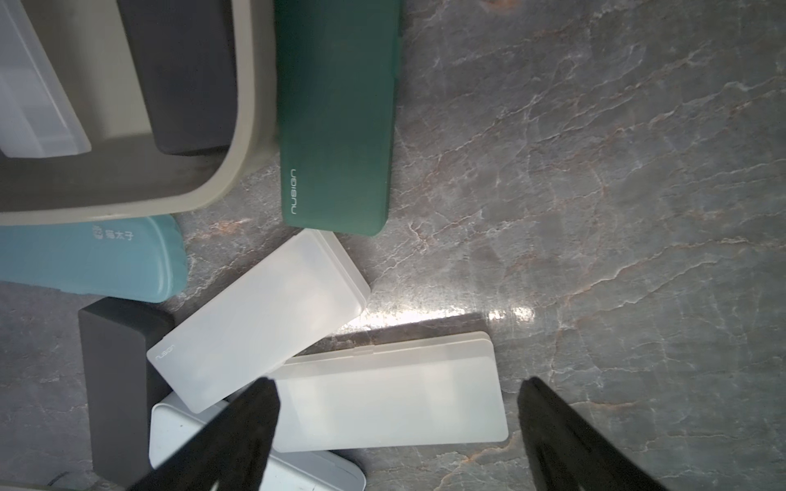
Q: How far is the blue case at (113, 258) in front of your fingers, counting only the direction they point?
a) 5.1 in
b) 3.2 in
A: a
Q: Should the jaws be shifted right to match up with the blue case?
a) No
b) Yes
A: a
